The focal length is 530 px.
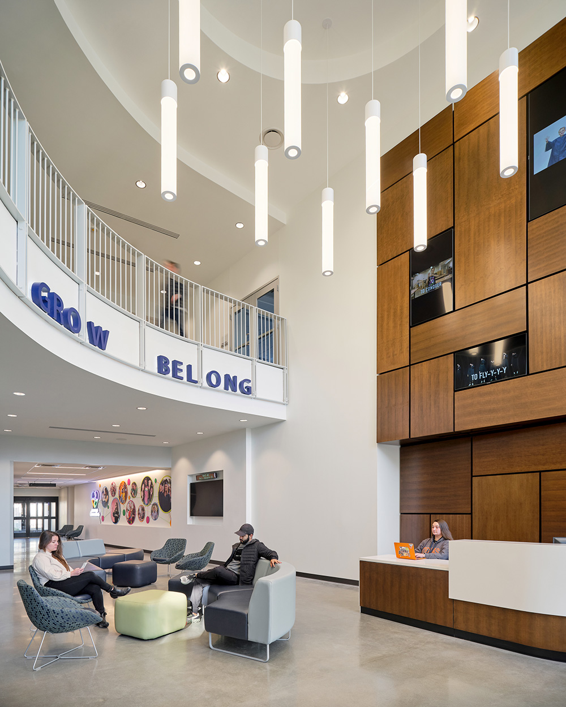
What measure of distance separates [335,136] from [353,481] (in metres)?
6.47

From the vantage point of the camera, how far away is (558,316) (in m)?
6.30

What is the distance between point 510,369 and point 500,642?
10.4ft

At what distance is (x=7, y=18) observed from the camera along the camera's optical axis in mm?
6984

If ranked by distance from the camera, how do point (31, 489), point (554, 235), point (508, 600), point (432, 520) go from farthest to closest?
1. point (31, 489)
2. point (432, 520)
3. point (554, 235)
4. point (508, 600)

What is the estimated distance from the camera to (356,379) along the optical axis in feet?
31.7

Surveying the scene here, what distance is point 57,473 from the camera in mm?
18984

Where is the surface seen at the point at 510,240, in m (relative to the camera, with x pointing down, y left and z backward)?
(-1.50, -3.02, -6.99)

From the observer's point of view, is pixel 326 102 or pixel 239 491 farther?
pixel 239 491

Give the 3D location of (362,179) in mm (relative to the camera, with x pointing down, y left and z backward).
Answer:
(-3344, -1523, -10102)

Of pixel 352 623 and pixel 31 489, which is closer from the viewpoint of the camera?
pixel 352 623

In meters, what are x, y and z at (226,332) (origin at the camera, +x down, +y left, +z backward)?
(-0.54, 1.49, -13.83)

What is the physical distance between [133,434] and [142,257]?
20.4 ft

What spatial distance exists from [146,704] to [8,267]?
3.74m

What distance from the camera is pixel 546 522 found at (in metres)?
6.70

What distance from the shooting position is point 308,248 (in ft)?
37.7

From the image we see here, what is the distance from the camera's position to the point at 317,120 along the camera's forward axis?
976 cm

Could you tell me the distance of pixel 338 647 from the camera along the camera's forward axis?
5.56 m

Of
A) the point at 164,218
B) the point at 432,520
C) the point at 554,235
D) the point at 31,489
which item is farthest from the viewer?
the point at 31,489

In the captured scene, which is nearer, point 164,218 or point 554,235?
point 554,235

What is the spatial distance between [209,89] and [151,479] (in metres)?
12.0

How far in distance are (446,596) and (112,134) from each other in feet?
29.0

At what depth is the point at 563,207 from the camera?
6383 millimetres
